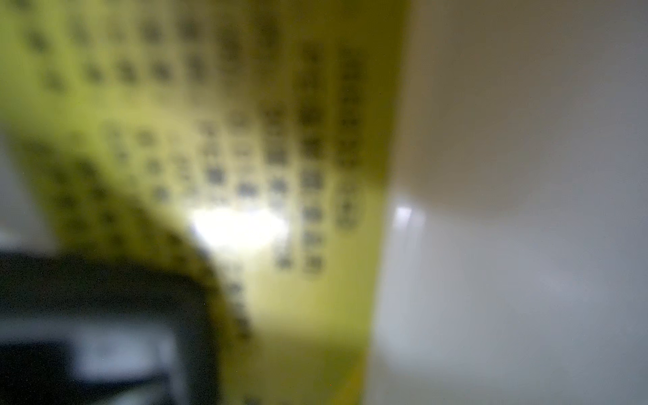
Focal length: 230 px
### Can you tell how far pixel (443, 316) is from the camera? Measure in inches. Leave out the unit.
4.3

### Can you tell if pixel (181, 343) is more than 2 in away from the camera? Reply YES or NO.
YES

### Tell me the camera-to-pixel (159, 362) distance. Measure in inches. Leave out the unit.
3.2

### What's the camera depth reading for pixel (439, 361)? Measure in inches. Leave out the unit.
3.4

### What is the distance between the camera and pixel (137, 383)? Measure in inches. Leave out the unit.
3.1

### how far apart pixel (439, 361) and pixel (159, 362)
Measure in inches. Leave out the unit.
4.0

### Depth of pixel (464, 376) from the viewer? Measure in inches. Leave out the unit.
2.9

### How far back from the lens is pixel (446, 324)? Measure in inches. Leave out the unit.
4.4

